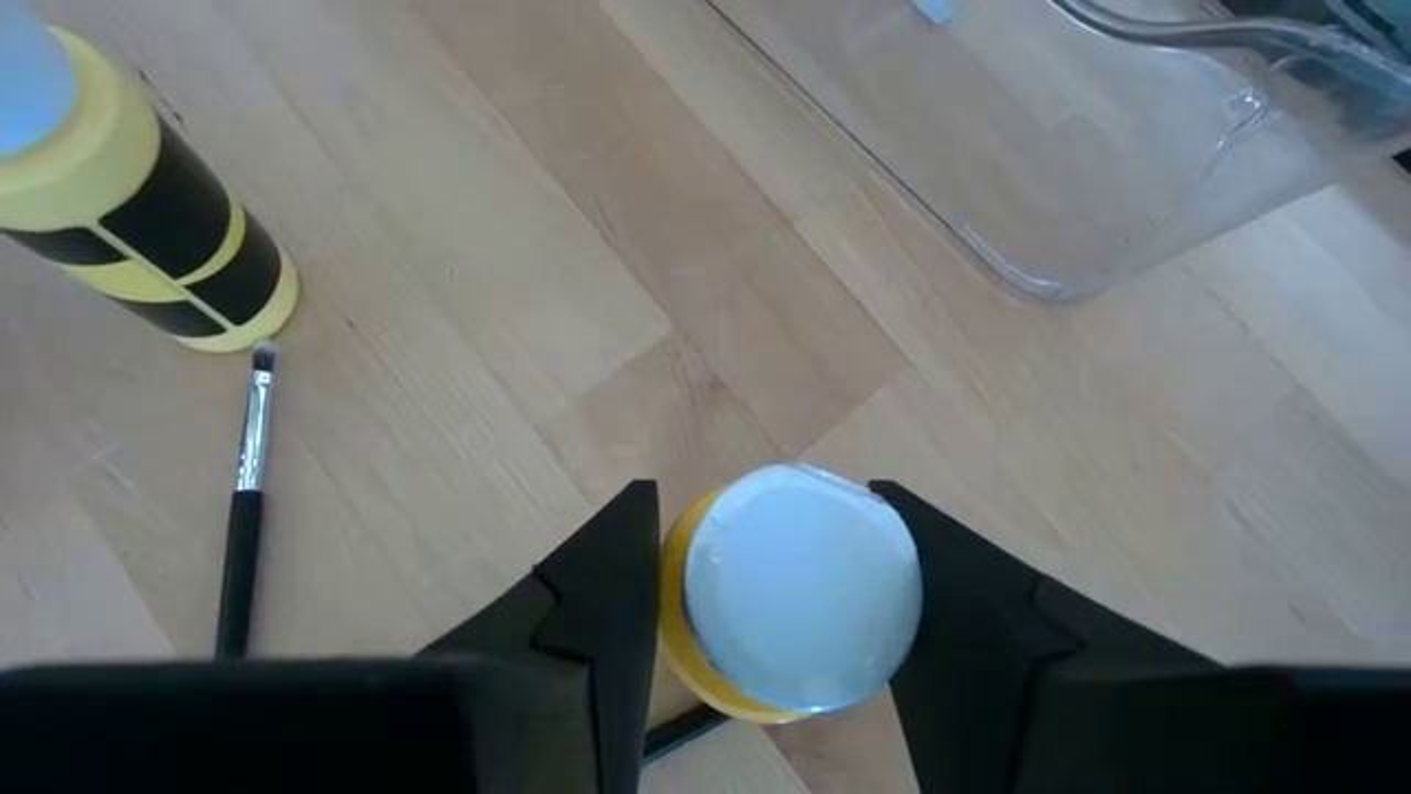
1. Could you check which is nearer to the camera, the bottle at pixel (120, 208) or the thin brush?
The bottle sits closer.
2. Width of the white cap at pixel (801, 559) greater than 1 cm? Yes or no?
Yes
